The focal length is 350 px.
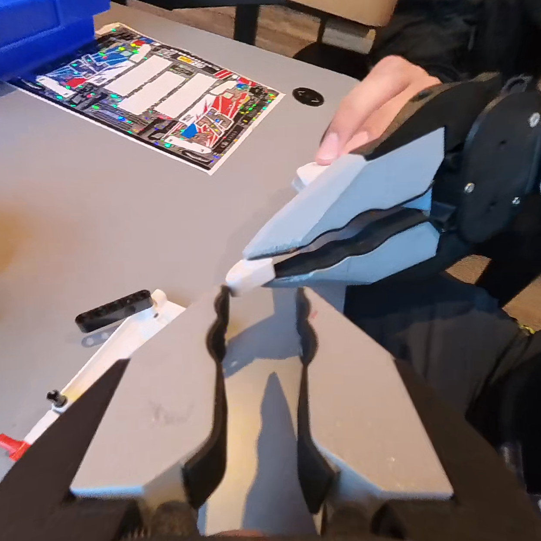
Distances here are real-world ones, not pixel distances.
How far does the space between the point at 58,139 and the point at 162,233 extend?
12.3 centimetres

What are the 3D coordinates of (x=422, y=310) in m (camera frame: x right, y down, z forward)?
(0.160, 0.047, 0.371)

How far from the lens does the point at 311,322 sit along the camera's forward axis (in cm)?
10.7

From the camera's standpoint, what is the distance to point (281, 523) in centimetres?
14.7

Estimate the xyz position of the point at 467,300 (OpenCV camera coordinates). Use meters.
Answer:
(0.210, 0.038, 0.378)

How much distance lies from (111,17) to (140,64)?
9.7 centimetres

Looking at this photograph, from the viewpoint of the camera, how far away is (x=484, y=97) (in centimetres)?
16.9

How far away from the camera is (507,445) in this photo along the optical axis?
0.766ft

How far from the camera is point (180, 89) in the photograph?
0.365 m

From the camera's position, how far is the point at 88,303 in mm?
200

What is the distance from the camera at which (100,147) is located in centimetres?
28.8

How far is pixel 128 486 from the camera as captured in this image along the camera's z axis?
58mm

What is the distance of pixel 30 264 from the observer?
209 mm

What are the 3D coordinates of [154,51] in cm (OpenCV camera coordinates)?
(-12.0, -21.8, 39.8)
